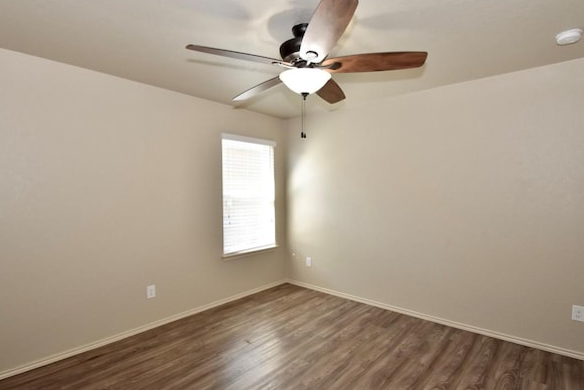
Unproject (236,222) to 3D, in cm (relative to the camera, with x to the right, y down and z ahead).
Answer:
(-69, 35, 375)

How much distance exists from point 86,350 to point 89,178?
57.6 inches

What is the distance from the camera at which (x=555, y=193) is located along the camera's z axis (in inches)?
98.0

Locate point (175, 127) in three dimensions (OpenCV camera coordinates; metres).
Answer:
(-1.23, -0.72, 3.16)

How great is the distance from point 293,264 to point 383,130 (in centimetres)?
223

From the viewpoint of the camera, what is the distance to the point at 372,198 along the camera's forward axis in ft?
11.6

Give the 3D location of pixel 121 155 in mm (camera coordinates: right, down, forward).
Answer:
(-1585, -371, 2763)

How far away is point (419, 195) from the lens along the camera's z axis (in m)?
3.20

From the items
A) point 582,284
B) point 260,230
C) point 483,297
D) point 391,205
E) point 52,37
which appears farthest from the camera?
point 260,230

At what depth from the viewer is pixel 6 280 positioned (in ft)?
7.23

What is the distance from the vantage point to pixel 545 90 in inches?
98.9

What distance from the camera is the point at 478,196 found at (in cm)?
285

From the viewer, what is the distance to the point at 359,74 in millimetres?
2699

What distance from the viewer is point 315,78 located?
5.50 ft

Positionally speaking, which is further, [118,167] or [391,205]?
[391,205]

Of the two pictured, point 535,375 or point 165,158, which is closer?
point 535,375

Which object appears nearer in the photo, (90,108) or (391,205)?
(90,108)

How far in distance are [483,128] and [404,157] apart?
0.77 meters

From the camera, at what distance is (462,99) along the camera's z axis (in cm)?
290

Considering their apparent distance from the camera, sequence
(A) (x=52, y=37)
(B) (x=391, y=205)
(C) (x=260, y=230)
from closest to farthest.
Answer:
(A) (x=52, y=37), (B) (x=391, y=205), (C) (x=260, y=230)

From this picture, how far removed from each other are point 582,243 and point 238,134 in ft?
11.4

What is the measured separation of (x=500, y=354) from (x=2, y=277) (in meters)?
3.91

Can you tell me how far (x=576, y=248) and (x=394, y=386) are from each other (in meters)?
1.84
